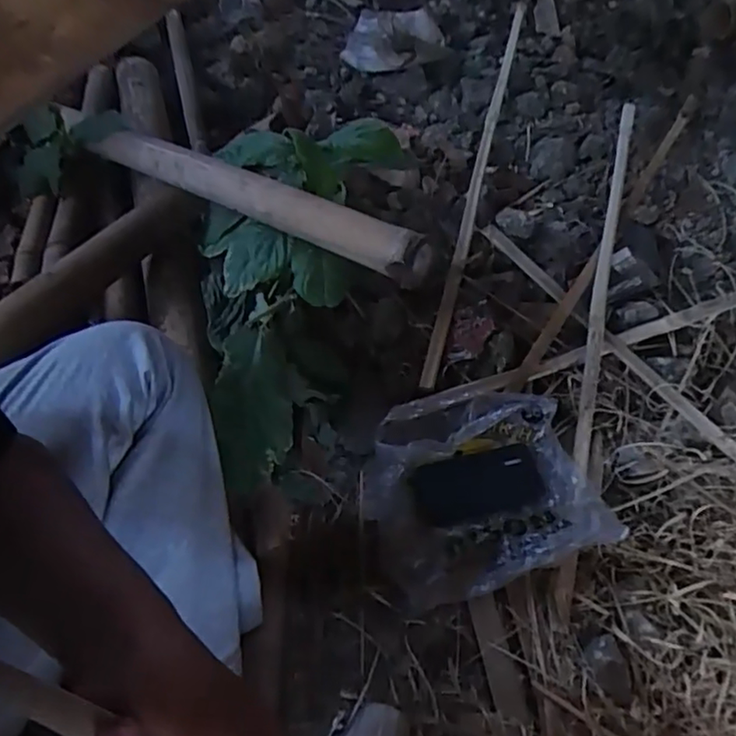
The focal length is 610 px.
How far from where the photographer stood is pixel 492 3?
1565mm

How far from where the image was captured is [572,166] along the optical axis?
1157mm

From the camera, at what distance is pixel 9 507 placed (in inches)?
15.50

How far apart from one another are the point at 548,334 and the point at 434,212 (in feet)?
1.05

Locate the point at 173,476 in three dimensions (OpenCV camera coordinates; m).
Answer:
(-0.176, 0.098, 0.548)

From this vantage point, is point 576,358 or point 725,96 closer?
point 576,358

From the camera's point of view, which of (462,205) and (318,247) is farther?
(462,205)

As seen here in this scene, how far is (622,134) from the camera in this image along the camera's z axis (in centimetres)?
115.7

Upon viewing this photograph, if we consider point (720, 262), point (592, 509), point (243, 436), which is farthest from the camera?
point (720, 262)

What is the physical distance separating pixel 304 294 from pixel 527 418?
0.36m

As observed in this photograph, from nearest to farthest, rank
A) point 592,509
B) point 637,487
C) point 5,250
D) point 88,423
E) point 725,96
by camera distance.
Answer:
point 88,423, point 592,509, point 637,487, point 5,250, point 725,96

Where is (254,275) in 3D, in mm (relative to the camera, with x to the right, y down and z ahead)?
(-144, -118, 768)

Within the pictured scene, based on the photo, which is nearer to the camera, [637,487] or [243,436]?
[243,436]

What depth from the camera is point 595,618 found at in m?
0.72

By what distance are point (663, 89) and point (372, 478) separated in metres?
1.10

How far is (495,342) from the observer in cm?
91.2

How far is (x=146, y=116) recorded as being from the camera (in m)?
1.05

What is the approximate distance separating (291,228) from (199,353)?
192 millimetres

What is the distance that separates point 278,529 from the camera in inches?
25.04

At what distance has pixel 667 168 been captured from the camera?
1.16 meters

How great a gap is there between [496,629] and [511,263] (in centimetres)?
60.0

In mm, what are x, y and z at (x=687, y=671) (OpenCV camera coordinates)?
(363, 345, 690)

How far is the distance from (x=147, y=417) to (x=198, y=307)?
0.902 ft
